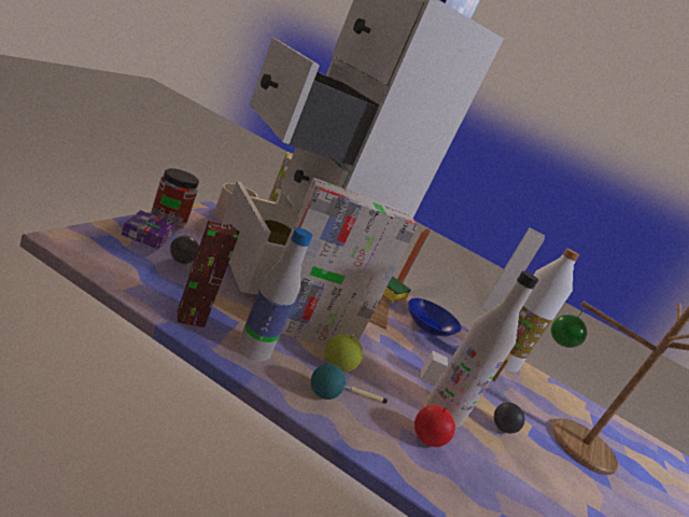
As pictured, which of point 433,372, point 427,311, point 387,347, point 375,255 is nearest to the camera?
point 375,255

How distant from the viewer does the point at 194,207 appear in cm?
128.7

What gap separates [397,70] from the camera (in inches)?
33.80

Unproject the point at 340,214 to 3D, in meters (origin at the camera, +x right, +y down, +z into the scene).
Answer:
(-0.006, -0.073, 0.851)

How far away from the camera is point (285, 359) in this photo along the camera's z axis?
0.876 metres

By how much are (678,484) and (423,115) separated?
92.9cm

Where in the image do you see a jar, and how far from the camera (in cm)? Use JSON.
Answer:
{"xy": [176, 196], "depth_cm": 110.3}

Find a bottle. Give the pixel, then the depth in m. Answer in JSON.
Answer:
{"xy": [542, 306], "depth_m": 1.141}

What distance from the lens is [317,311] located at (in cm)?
92.9

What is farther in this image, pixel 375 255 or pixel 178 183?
pixel 178 183

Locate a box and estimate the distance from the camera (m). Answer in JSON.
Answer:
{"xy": [345, 261], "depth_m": 0.891}

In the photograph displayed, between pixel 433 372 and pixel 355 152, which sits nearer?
pixel 355 152

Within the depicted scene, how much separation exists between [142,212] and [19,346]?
3.638ft

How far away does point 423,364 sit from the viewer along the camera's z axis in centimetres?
106.0

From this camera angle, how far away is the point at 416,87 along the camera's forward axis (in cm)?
88.6

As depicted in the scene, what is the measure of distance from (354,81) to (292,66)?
0.262 metres

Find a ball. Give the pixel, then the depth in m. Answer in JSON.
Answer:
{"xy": [327, 381], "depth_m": 0.793}

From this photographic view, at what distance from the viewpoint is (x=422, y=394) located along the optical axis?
95.6cm

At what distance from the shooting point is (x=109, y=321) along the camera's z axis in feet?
6.936

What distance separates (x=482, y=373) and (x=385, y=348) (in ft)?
0.804

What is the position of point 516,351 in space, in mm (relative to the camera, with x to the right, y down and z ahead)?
(402, 218, 1185)
